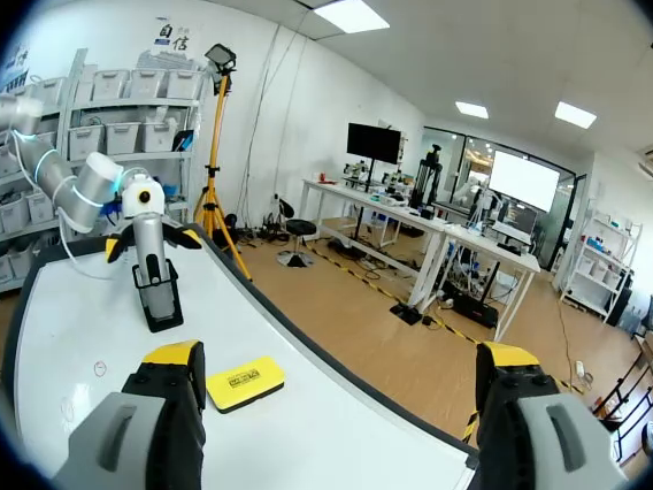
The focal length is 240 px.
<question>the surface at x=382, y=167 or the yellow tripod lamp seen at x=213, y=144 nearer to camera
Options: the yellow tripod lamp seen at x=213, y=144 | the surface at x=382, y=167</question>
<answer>the yellow tripod lamp seen at x=213, y=144</answer>
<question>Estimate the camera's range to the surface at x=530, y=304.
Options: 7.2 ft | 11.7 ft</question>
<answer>7.2 ft</answer>
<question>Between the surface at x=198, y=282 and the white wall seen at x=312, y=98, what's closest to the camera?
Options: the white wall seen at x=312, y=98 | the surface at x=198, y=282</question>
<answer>the surface at x=198, y=282</answer>
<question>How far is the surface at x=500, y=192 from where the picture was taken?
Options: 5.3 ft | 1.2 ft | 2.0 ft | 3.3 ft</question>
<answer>5.3 ft</answer>
